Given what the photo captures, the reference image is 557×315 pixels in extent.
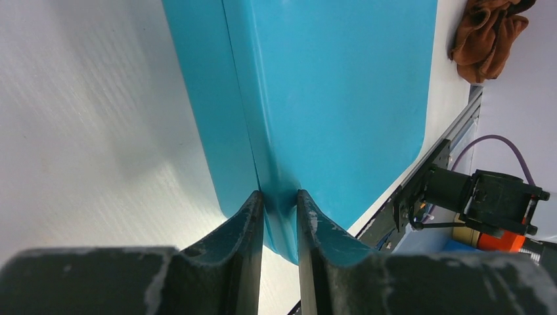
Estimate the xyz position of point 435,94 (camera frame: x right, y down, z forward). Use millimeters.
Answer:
(232, -98, 428)

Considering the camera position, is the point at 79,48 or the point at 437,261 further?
the point at 79,48

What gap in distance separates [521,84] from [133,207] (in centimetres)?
72.7

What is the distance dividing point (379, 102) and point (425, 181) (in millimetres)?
334

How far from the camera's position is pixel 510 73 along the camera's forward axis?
0.575 meters

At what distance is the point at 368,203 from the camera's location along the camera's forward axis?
0.670 ft

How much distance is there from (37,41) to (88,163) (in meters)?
0.055

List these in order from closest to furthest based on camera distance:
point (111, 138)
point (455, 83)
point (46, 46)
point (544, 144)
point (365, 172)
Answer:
point (46, 46) < point (111, 138) < point (365, 172) < point (455, 83) < point (544, 144)

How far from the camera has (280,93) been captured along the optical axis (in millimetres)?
119

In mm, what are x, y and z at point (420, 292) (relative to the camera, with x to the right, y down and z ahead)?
(15, 14, 30)

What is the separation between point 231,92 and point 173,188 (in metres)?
0.079

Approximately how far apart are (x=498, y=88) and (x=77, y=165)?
0.748m

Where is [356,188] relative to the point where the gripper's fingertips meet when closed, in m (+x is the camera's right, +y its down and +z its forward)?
(0.050, 0.001, 0.038)

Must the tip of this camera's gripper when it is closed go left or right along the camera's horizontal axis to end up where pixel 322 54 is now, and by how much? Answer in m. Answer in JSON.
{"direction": "right", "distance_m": 0.021}

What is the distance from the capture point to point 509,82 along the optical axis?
585 mm

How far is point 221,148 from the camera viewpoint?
154 millimetres

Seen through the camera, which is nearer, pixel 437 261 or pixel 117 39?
pixel 437 261

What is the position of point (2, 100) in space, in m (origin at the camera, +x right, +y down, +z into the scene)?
(-0.110, -0.023, 0.110)

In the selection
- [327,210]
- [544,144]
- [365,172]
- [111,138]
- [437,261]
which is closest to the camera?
[437,261]

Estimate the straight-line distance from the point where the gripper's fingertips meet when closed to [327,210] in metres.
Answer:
0.036

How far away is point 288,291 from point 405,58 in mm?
237

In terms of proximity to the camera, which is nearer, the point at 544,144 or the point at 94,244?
the point at 94,244

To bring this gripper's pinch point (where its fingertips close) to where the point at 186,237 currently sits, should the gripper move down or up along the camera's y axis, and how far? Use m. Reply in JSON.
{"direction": "down", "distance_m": 0.034}

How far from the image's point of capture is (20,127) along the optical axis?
0.116 metres

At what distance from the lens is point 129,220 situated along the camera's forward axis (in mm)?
157

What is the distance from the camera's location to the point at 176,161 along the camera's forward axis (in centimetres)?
16.7

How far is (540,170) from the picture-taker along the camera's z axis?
632mm
